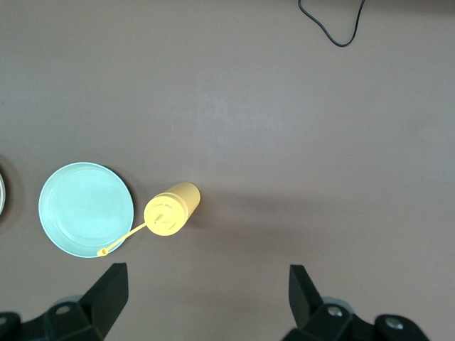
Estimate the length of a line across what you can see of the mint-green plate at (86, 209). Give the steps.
Physical span: about 19.4 cm
Edges: (47, 236), (120, 179)
Span in the image = sqrt((120 - 47)^2 + (236 - 179)^2) = 93 px
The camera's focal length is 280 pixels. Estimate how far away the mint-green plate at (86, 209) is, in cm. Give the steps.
Depth = focal length * physical span / span in the image = 280 * 19.4 / 93 = 58.4 cm
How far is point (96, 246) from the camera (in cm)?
57.8
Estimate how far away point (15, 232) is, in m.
0.594
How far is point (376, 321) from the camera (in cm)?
9.9
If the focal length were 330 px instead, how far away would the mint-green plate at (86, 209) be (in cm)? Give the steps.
Depth = focal length * physical span / span in the image = 330 * 19.4 / 93 = 68.8 cm
